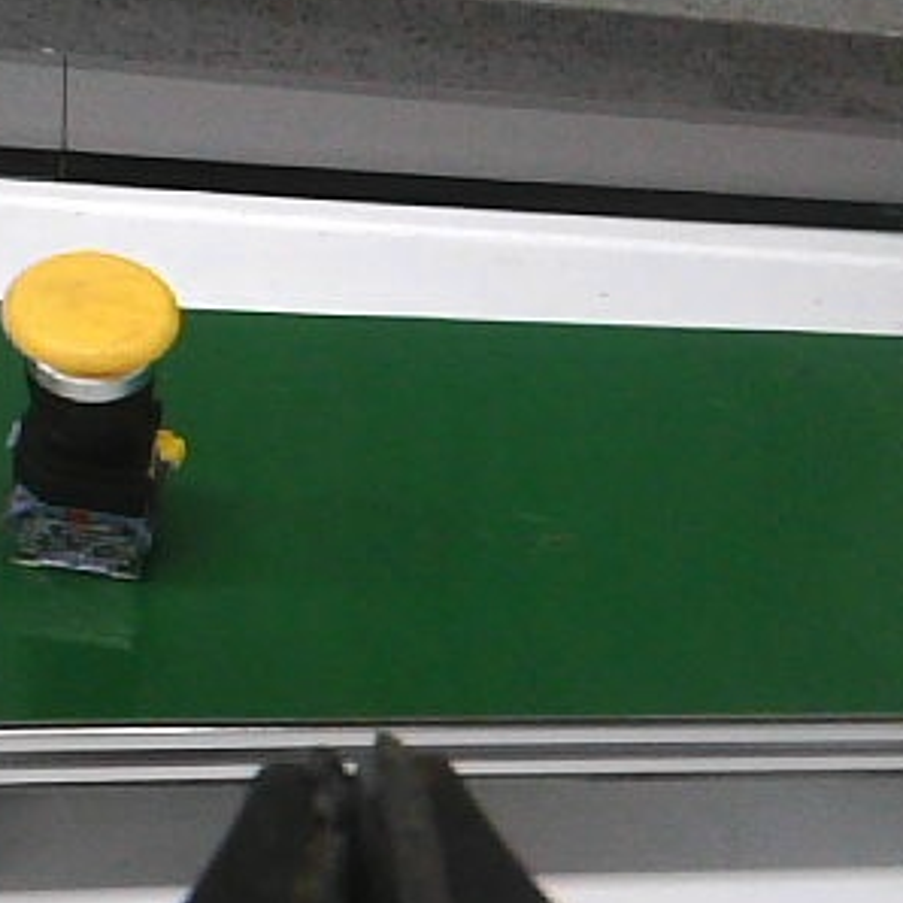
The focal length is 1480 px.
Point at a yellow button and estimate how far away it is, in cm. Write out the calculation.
Location: (95, 316)
Edges: (1, 315), (180, 315)
Apparent span = 180 - 1 = 179 px
True span ≈ 3.7 cm
Distance = focal length × true span / apparent span = 1480 × 3.7 / 179 = 30.6 cm
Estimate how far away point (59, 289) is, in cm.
31.5
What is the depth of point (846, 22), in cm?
57.0
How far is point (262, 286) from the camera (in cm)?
56.3
